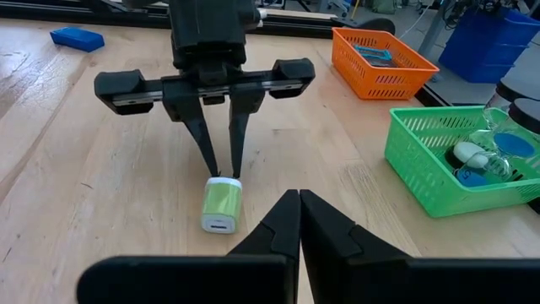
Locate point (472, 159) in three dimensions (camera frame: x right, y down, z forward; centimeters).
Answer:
(21.8, 0.6, 29.4)

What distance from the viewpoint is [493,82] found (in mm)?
2699

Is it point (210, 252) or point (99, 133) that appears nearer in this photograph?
point (210, 252)

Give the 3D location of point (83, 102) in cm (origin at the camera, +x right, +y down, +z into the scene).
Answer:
(-22.1, -6.0, 32.0)

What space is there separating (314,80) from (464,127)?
0.707ft

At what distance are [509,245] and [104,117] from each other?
42.6 centimetres

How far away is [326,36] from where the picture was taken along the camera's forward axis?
58.9cm

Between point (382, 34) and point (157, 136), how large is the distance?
0.421 meters

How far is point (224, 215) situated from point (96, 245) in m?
0.096

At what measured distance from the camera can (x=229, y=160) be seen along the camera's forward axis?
281 millimetres

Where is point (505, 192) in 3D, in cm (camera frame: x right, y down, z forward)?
(20.5, 3.4, 23.6)

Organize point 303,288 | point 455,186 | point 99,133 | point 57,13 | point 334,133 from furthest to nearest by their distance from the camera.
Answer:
1. point 57,13
2. point 334,133
3. point 99,133
4. point 455,186
5. point 303,288

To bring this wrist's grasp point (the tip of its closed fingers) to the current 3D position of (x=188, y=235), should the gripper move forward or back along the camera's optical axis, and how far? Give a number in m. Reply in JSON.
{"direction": "forward", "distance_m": 0.106}

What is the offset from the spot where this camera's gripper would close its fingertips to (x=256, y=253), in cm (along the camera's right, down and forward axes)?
(-1.4, 0.3, -5.0)

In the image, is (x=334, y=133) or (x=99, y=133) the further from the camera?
(x=334, y=133)

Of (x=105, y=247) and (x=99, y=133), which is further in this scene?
(x=99, y=133)

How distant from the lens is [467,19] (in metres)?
2.576

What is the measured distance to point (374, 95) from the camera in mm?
402

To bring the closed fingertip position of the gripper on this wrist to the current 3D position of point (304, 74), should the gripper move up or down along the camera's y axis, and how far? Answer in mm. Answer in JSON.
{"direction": "up", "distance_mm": 87}

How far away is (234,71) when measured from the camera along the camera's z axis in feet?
0.752

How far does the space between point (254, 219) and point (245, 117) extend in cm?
8.8

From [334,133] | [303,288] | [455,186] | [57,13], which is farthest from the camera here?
[57,13]

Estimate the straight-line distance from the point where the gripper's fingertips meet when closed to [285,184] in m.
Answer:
0.158

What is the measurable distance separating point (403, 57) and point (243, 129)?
345 mm

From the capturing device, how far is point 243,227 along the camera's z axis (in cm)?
22.6

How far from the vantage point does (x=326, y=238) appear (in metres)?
0.067

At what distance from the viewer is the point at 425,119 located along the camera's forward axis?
11.77 inches
